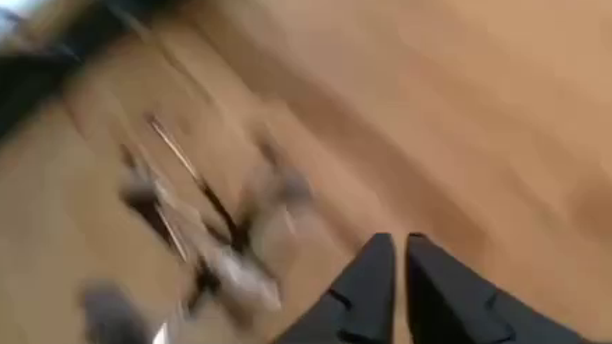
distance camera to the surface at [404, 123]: 0.370 metres
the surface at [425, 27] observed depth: 0.397 metres
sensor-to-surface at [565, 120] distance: 0.320 metres
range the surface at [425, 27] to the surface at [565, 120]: 0.149 metres
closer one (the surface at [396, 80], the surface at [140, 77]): The surface at [396, 80]
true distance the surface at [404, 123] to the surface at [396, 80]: 0.044 metres
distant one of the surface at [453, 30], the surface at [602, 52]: The surface at [453, 30]
